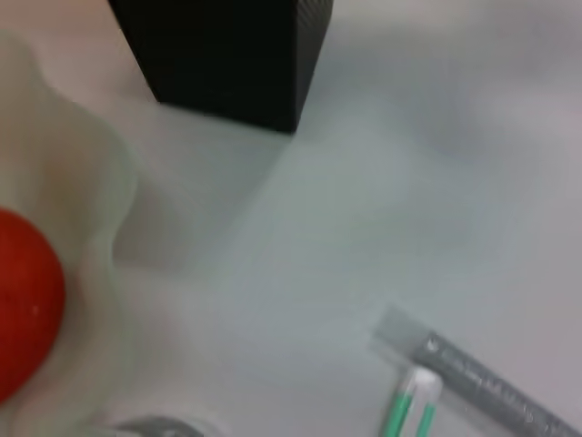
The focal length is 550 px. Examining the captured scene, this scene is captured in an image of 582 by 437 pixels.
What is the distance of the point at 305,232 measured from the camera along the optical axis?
254 millimetres

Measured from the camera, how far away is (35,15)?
0.954ft

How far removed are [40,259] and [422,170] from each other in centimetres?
17.3

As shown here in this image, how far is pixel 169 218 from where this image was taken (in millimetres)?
257

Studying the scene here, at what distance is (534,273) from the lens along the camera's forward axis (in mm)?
247

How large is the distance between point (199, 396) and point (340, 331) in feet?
0.21

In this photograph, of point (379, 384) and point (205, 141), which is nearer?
point (379, 384)

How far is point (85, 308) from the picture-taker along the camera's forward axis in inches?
8.84

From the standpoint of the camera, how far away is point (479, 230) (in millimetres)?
253

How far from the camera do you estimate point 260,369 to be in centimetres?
23.7

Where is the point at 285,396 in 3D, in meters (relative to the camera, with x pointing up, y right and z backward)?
(-0.074, 0.000, -0.234)

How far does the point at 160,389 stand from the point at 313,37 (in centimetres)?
16.2

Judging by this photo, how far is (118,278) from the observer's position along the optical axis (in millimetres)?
250

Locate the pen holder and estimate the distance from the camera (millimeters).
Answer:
[227,55], 218 millimeters

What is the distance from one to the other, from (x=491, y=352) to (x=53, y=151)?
0.20 metres

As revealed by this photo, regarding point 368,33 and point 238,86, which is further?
point 368,33

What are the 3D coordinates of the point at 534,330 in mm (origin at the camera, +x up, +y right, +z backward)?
(-47, 107, -240)

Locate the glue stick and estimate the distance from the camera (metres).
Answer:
[483,388], 0.226 metres
